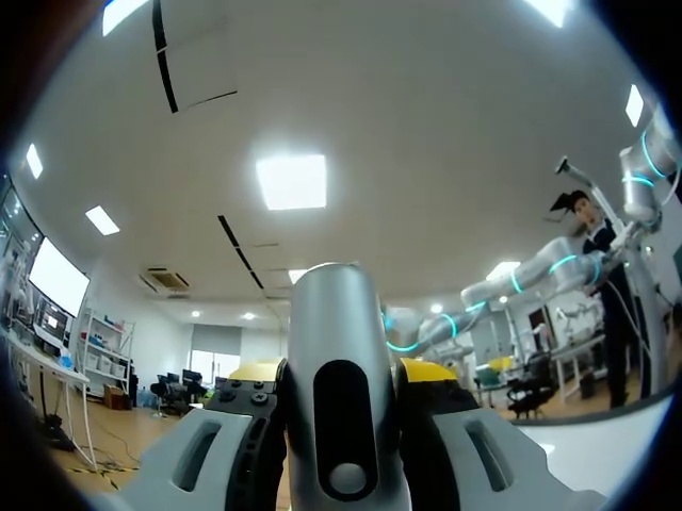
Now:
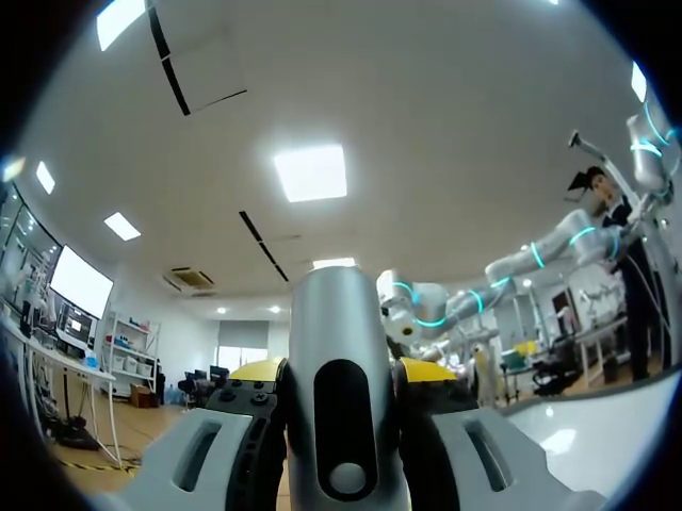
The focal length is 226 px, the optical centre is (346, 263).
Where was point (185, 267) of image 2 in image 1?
[162, 268]
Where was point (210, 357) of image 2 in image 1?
[183, 360]
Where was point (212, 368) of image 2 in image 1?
[185, 372]
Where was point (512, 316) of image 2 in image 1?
[487, 332]
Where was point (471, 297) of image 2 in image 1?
[445, 322]
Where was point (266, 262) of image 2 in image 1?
[242, 268]
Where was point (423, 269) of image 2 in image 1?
[399, 283]
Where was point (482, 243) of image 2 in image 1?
[459, 259]
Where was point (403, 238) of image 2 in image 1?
[380, 252]
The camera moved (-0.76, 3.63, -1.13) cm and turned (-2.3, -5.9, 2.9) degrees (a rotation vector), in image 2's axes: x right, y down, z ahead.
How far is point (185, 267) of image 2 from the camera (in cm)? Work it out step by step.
Match in image 1: (162, 268)
Lens distortion: too large to triangulate
Depth by eye ≈ 312.6 cm
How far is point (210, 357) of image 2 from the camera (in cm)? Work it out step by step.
Match in image 1: (183, 360)
Lens distortion: too large to triangulate
Depth by eye ≈ 461.4 cm
